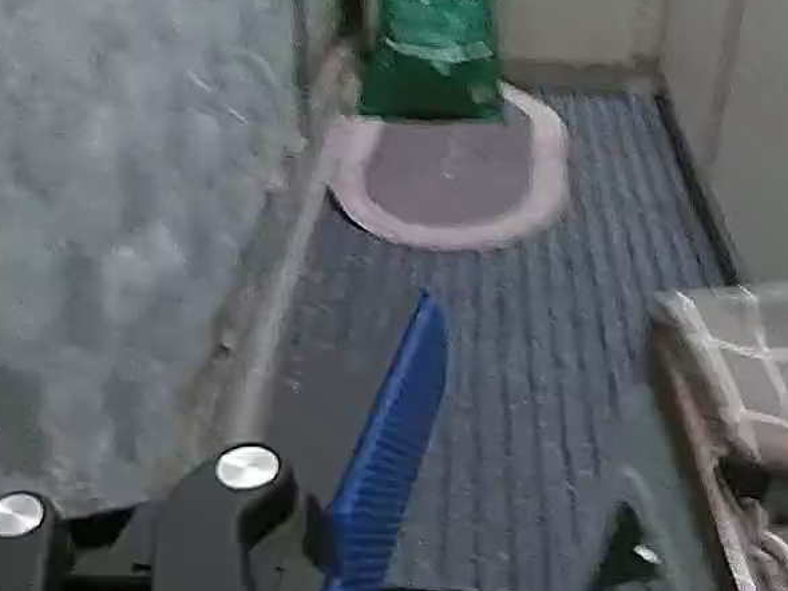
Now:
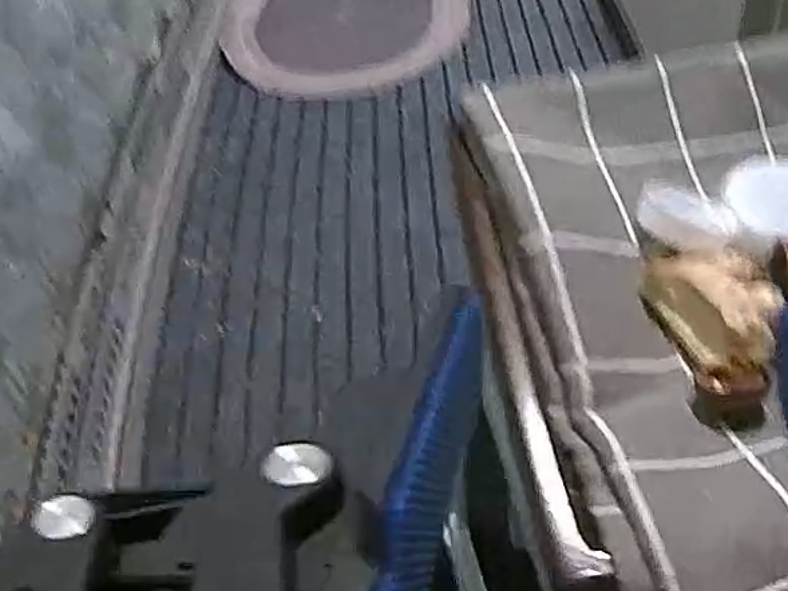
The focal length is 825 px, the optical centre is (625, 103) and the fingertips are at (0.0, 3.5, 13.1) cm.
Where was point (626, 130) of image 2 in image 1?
[787, 335]
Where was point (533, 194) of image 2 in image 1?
[730, 380]
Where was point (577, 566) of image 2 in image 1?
out of view
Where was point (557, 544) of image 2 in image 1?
out of view
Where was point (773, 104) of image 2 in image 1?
out of view
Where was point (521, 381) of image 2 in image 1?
[721, 512]
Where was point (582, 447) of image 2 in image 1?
[763, 555]
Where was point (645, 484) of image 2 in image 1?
out of view
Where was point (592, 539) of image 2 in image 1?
out of view
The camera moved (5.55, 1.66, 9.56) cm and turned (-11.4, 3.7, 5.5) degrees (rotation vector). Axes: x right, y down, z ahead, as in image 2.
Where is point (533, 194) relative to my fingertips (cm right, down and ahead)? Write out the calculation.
Match in image 1: (730, 380)
Lens distortion: small
Without the rotation = (730, 380) rotated by (11.4, -3.7, -5.5) degrees = (690, 197)
Shift in x = 690 - 533 = 157 px
Pixels from centre = 690 - 625 = 65 px
Depth = (focal length * move right - pixels from centre * move ahead) / shift = (825 * 5.55 - 65 * 9.56) / 157 = (4578.75 - 621.4) / 157 = 3957.35 / 157 = 25.2 cm
Right of the camera = (x - centre x) * depth / focal length = (533 - 625) * 25.2 / 825 = -2.8 cm
Down from the camera = (y - centre y) * depth / focal length = (194 - 103) * 25.2 / 825 = 2.8 cm
From the fingertips = (right, down, depth) - fingertips = (-2.8, 2.8, 25.2) - (0.0, 3.5, 13.1) = (-2.8, -0.7, 12.1) cm
If I closed now, would that point be between the fingertips? no
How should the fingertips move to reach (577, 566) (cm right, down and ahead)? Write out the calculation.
Match in image 1: out of view, so can't triangulate
Depth by eye ~ 16.1 cm
Right of the camera ~ -1.1 cm
Down from the camera ~ 10.2 cm
From the fingertips = (right, down, depth) - fingertips = (-1.1, 10.2, 16.1) - (0.0, 3.5, 13.1) = (-1.1, 6.7, 3.0) cm
If I closed now, would that point be between the fingertips? no
